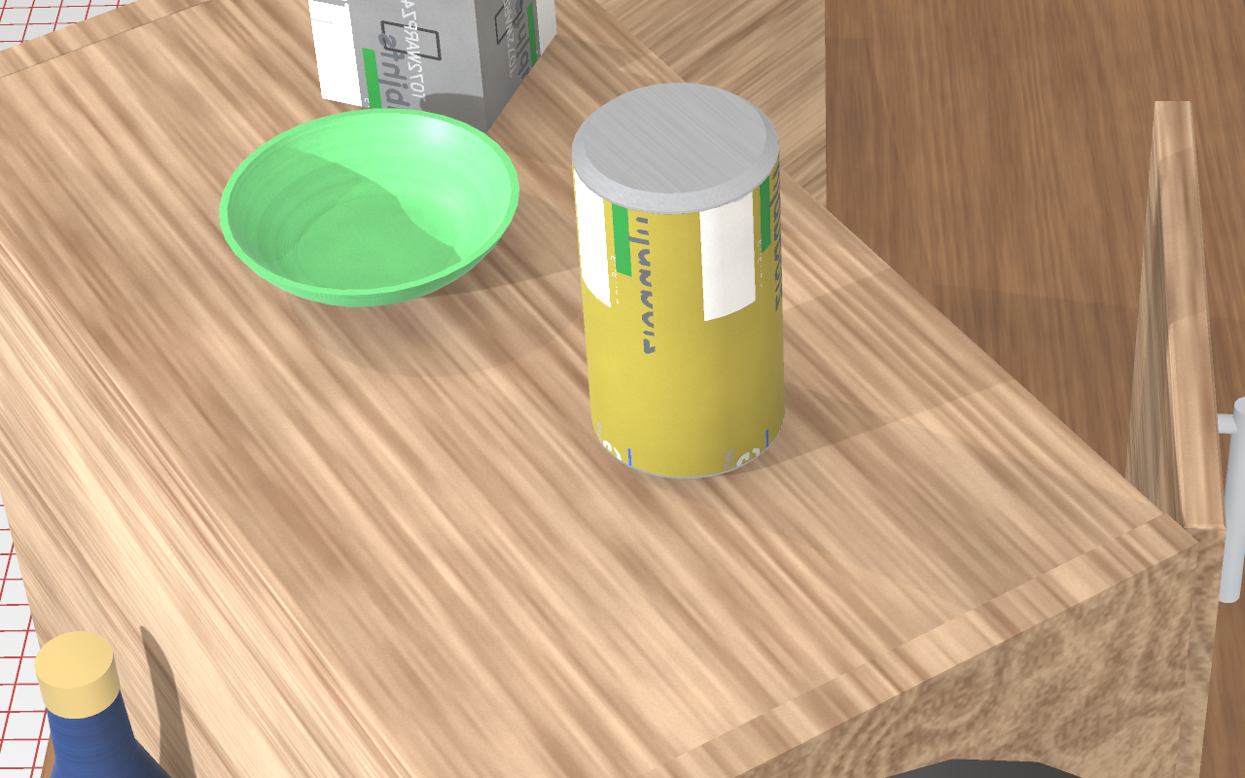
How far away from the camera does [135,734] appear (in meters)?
1.320

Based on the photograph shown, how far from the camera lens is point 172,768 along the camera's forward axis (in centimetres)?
127.9

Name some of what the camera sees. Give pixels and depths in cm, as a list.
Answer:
- bowl (370, 205): 116.1 cm

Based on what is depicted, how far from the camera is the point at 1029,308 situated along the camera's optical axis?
1.670 m

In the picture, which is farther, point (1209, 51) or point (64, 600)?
point (1209, 51)

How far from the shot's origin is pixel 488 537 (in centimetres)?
103.2

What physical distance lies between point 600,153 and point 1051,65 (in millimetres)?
895

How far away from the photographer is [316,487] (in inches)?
41.48

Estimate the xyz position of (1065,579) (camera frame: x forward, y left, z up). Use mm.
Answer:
(1003, -142, -61)

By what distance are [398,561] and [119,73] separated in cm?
30.8

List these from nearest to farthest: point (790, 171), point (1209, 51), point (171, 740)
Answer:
point (171, 740) → point (790, 171) → point (1209, 51)

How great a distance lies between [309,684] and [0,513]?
1895 millimetres

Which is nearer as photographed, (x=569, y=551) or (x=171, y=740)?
(x=569, y=551)

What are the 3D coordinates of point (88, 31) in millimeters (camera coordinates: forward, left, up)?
(1261, 216, 144)

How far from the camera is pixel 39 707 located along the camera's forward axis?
2.678 m

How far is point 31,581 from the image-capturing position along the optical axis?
4.567 ft

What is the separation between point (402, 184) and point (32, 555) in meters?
0.306

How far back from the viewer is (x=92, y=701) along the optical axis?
1187 mm
